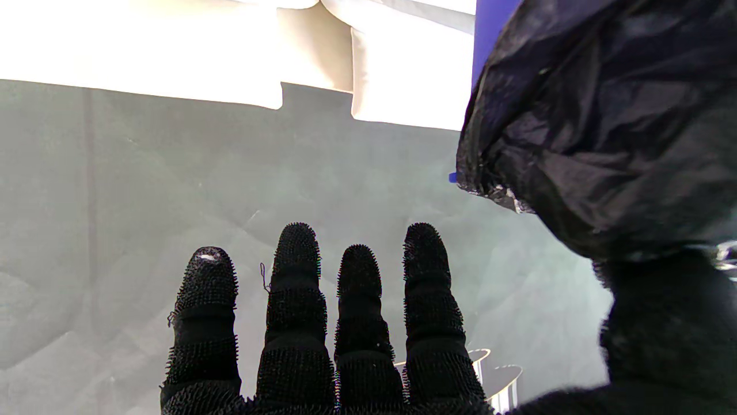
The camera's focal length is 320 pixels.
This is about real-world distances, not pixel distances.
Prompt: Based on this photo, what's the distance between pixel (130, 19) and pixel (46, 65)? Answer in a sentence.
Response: I get 10.7 cm.

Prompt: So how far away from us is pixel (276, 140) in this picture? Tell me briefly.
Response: 46.8 cm, roughly.

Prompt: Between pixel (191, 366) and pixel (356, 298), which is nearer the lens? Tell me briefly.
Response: Pixel (191, 366), by the look of it.

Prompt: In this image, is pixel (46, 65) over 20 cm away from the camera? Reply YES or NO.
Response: YES

